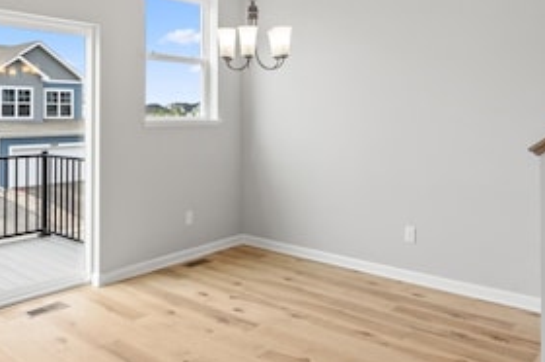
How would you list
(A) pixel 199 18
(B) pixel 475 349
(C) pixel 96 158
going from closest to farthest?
(B) pixel 475 349 < (C) pixel 96 158 < (A) pixel 199 18

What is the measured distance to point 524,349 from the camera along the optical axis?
126 inches

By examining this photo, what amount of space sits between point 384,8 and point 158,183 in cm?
247

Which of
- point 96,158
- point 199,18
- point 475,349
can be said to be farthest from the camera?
point 199,18

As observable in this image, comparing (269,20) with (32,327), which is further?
(269,20)

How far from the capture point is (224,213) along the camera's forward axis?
5177 millimetres

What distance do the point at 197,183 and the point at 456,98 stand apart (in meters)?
2.40

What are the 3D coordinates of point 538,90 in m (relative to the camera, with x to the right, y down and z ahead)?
(1.83, -0.66, 3.62)

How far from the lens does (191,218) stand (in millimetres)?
4797

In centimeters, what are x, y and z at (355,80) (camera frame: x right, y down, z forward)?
(71, -91, 441)

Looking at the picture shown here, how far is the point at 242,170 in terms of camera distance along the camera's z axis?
531cm

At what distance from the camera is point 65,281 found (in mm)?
3927

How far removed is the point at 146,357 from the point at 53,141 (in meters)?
2.04

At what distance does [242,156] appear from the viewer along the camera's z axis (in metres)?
5.30

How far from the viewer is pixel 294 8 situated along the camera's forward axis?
469 cm

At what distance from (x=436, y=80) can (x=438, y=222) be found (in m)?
1.12

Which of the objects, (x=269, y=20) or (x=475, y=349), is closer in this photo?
(x=475, y=349)

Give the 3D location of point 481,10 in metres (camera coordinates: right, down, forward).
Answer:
(1.54, -1.29, 3.76)

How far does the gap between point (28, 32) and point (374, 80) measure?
2.81 m

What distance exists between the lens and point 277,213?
5094 mm

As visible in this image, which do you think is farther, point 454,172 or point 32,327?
point 454,172

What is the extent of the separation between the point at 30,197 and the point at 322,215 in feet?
9.75

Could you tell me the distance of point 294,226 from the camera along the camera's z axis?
16.3 feet
